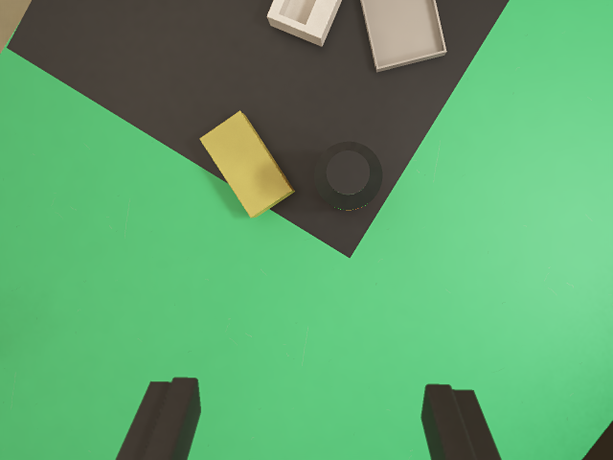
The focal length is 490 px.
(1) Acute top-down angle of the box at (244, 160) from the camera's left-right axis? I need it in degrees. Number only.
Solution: 57
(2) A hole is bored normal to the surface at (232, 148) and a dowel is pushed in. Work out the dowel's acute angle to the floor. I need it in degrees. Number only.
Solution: 90
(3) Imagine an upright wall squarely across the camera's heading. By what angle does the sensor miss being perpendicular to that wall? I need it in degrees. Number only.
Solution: 5
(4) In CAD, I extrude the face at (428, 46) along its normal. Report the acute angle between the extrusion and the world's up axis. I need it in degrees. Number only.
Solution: 0
